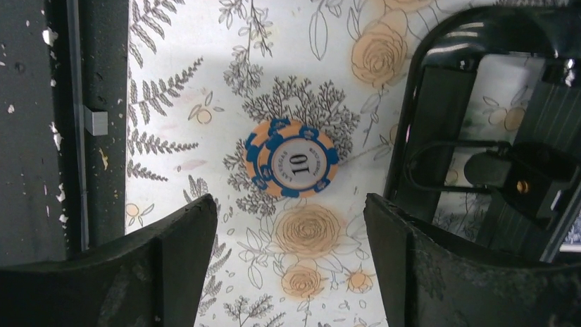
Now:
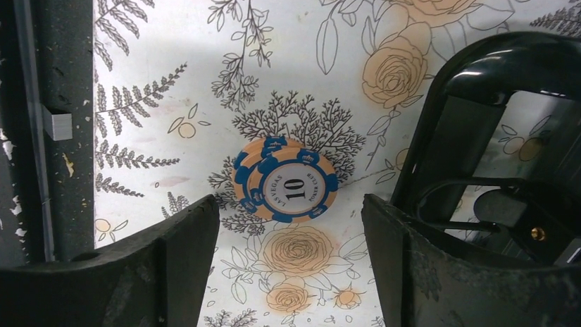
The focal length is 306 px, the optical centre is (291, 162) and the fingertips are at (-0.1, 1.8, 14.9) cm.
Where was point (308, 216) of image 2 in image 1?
[313, 189]
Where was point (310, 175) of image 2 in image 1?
[312, 150]
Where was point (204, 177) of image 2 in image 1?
[220, 159]
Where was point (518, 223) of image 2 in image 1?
[506, 182]
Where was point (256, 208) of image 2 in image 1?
[267, 185]
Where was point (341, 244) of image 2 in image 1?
[347, 222]
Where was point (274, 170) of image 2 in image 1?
[279, 146]
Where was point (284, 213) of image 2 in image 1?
[291, 188]
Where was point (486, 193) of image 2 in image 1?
[474, 157]
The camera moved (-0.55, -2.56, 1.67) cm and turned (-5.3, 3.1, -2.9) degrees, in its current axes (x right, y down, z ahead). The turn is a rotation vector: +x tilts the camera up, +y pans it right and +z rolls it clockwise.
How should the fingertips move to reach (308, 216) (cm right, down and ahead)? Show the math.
In image 1: (313, 189)
Lens distortion: small
Without the rotation = (313, 189) rotated by (5.3, -3.1, 2.9) degrees = (296, 161)
Disparity in y = 161 - 216 = -55 px
Pixels from centre = 161 - 162 = -1 px
Depth = (focal length * move down - pixels from centre * move ahead) / disparity = (306 * (-2.56) - (-1) * 1.67) / (-55) = (-783.36 - (-1.67)) / (-55) = -781.69 / (-55) = 14.2 cm
Right of the camera = (x - centre x) * depth / focal length = (308 - 291) * 14.2 / 306 = 0.8 cm
Down from the camera = (y - centre y) * depth / focal length = (216 - 162) * 14.2 / 306 = 2.5 cm
Offset = (right, down, depth) - fingertips = (0.8, 2.5, 14.2) - (-0.1, 1.8, 14.9) = (0.9, 0.7, -0.7) cm
Between the fingers? yes
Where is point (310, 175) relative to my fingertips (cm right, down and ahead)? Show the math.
In image 1: (312, 150)
Lens distortion: small
Without the rotation = (312, 150) rotated by (5.3, -3.1, 2.9) degrees = (297, 122)
Disparity in y = 122 - 175 = -53 px
Pixels from centre = 122 - 162 = -40 px
Depth = (focal length * move down - pixels from centre * move ahead) / disparity = (306 * (-2.56) - (-40) * 1.67) / (-53) = (-783.36 - (-66.8)) / (-53) = -716.56 / (-53) = 13.5 cm
Right of the camera = (x - centre x) * depth / focal length = (310 - 291) * 13.5 / 306 = 0.8 cm
Down from the camera = (y - centre y) * depth / focal length = (175 - 162) * 13.5 / 306 = 0.6 cm
Offset = (right, down, depth) - fingertips = (0.8, 0.6, 13.5) - (-0.1, 1.8, 14.9) = (0.9, -1.2, -1.4) cm
Between the fingers? no
